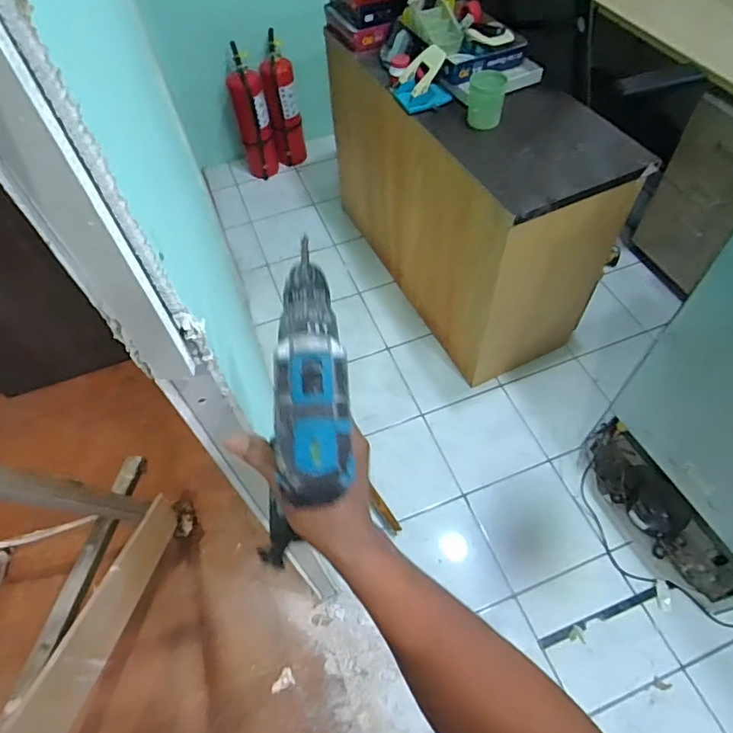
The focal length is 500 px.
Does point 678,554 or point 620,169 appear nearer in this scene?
point 620,169

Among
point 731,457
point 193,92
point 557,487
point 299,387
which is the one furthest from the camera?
point 193,92

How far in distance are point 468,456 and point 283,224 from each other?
56.63 inches

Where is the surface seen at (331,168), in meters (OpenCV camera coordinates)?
(-0.171, -0.980, 2.483)

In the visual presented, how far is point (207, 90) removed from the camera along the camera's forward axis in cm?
247.1

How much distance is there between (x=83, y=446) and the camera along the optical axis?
174.5 cm

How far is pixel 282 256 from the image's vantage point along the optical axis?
2.312 meters

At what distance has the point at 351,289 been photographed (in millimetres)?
2048

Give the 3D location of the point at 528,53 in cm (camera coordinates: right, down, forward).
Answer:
(46.6, -90.0, 144.6)

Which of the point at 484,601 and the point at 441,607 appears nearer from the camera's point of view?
the point at 441,607

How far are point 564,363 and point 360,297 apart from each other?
2.668ft

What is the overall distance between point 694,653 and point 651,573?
0.201 metres

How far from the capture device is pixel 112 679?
1.288m

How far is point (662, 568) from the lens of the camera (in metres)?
1.378

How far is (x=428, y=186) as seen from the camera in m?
1.477

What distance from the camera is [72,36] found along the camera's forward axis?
102.6cm

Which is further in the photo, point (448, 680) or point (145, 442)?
point (145, 442)

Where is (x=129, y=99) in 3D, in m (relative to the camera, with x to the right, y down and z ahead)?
(-0.579, -0.653, 1.229)

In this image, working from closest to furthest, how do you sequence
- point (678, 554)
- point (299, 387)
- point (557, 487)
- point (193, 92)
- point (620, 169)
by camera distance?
point (299, 387) → point (620, 169) → point (678, 554) → point (557, 487) → point (193, 92)

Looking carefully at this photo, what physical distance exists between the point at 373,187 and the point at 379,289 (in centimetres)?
39.1

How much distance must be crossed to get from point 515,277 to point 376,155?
730 mm

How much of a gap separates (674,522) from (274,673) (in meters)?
1.123

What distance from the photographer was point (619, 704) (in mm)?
1243
